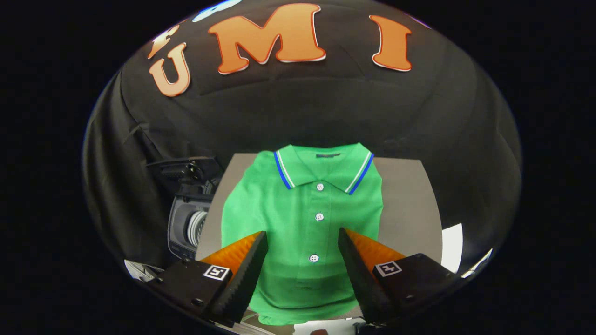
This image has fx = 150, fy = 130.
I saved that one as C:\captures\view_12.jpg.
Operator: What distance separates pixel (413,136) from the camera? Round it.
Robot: 0.59 m
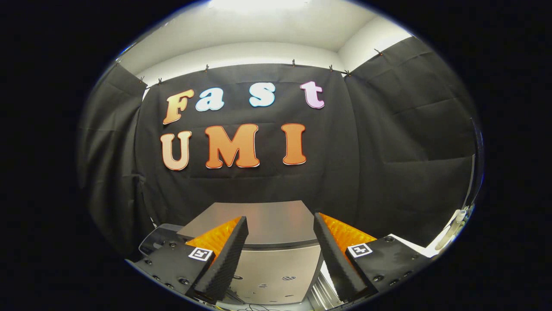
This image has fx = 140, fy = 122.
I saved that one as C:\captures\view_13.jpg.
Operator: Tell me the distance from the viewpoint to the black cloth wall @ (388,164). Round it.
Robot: 0.83 m
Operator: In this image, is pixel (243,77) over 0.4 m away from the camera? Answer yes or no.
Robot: yes
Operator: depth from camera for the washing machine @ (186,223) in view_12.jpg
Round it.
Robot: 0.45 m
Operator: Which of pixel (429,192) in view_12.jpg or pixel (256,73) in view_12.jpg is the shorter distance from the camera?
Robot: pixel (429,192) in view_12.jpg
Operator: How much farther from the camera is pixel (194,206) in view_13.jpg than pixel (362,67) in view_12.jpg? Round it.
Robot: 0.47 m
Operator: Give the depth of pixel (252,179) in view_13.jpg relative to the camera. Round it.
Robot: 0.92 m
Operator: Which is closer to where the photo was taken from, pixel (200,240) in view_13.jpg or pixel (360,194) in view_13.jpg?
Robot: pixel (200,240) in view_13.jpg
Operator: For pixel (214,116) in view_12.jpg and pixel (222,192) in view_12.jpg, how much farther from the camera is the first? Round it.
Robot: 0.34 m
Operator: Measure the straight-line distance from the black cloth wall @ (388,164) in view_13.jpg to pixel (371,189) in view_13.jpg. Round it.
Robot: 0.29 m
